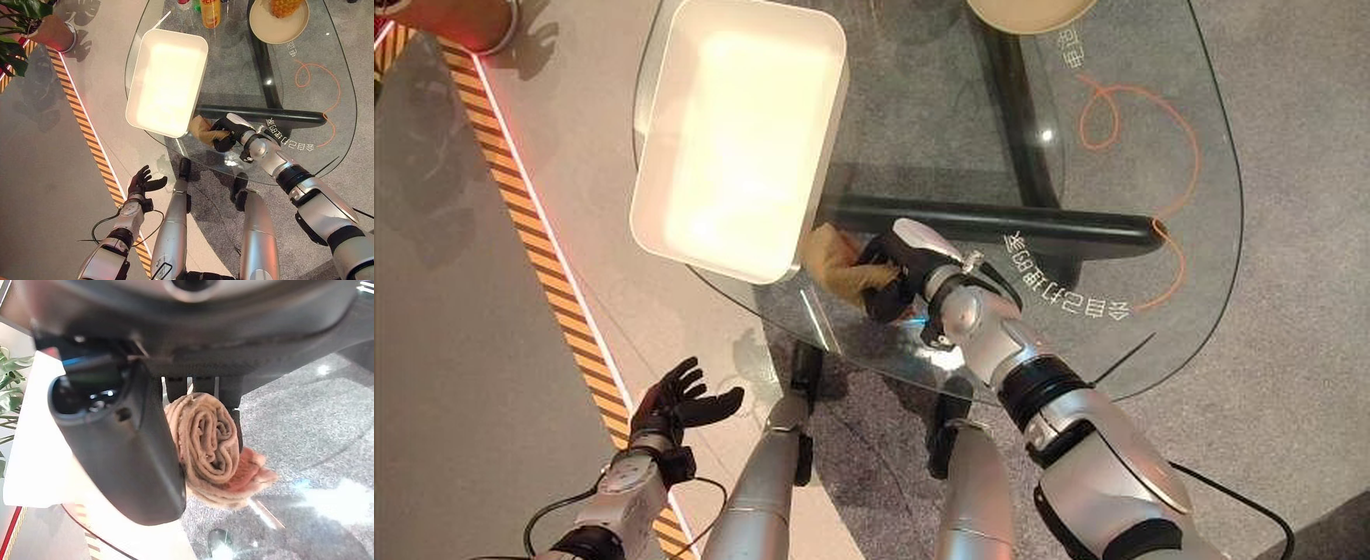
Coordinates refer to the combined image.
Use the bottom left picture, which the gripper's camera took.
The range from the camera to the point at (177, 403) is 9 cm.
The point at (94, 298) appears at a camera distance of 4 cm.
Along the camera's viewing axis, the point at (81, 385) is 6 cm out.
The distance separating the point at (177, 403) and the point at (94, 298) is roughly 5 cm.
Measured from the camera, the point at (90, 408) is 6 cm away.
The estimated distance from the point at (144, 400) to the point at (81, 385) is 2 cm.
